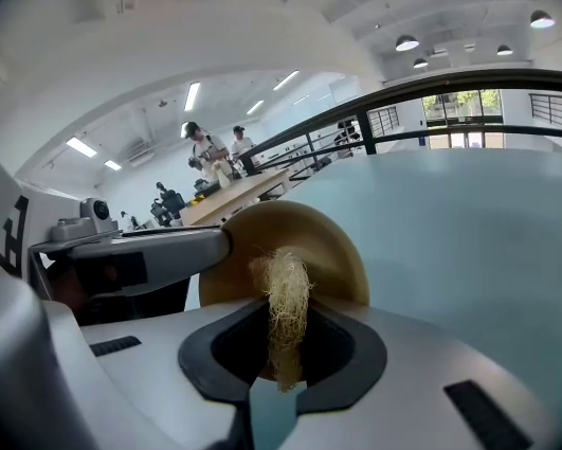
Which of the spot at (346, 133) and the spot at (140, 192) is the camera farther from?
the spot at (140, 192)
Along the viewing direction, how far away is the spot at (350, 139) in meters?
about 3.51 m
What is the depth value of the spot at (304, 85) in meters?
about 4.43 m
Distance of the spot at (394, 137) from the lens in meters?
about 0.64 m
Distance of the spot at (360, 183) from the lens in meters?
about 0.41 m
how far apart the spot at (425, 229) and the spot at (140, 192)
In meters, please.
about 6.57 m
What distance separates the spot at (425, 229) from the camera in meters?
about 0.19 m
